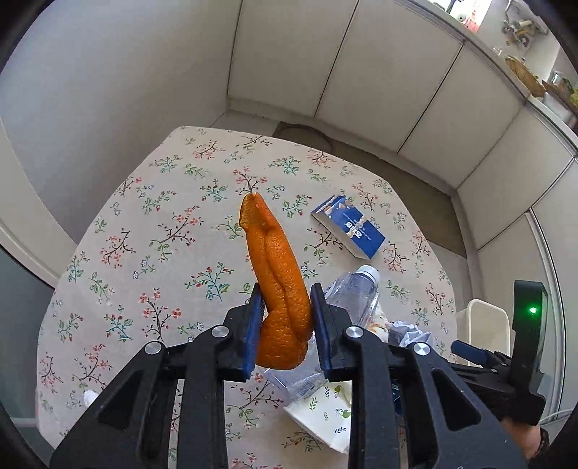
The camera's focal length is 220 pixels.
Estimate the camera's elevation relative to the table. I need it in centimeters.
It's 25.2 centimetres up.
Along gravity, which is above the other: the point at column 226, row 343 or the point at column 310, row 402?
The point at column 226, row 343 is higher.
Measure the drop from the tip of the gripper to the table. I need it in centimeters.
The drop is 12.6 centimetres.
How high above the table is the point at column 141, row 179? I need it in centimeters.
It's 0.0 centimetres up.
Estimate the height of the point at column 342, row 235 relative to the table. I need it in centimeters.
It's 1.7 centimetres up.
